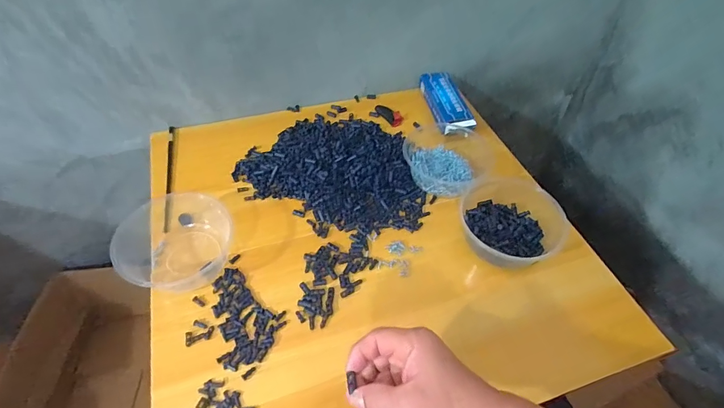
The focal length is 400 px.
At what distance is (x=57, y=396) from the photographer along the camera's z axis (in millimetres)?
820

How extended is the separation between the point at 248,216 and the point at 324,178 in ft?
0.414

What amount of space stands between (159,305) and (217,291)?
0.070 metres

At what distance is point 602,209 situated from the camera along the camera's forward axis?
944mm

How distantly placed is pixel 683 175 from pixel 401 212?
0.544 m

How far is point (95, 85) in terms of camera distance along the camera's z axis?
0.594 metres

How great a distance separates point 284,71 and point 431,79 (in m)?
0.283

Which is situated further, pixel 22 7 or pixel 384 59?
pixel 384 59

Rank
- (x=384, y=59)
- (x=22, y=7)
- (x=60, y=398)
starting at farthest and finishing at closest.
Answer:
1. (x=60, y=398)
2. (x=384, y=59)
3. (x=22, y=7)

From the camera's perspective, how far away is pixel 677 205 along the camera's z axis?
75.4 cm

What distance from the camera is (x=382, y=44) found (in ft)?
2.375

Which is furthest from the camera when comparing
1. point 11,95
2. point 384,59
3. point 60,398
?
point 60,398

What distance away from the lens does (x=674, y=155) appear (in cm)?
74.0

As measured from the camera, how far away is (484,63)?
82.5 cm

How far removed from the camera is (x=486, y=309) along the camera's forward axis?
0.513m

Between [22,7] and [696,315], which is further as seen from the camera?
[696,315]

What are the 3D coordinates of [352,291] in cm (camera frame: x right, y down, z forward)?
(-1.2, 11.2, 51.4)

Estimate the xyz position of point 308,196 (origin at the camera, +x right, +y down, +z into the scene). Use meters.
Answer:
(-0.082, -0.011, 0.606)

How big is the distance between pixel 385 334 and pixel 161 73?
0.530 m

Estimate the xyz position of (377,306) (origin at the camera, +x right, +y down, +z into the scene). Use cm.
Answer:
(2.0, 12.7, 49.9)

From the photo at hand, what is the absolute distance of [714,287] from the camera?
738 mm

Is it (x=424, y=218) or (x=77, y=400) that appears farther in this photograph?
(x=77, y=400)

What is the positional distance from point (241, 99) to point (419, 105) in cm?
34.0
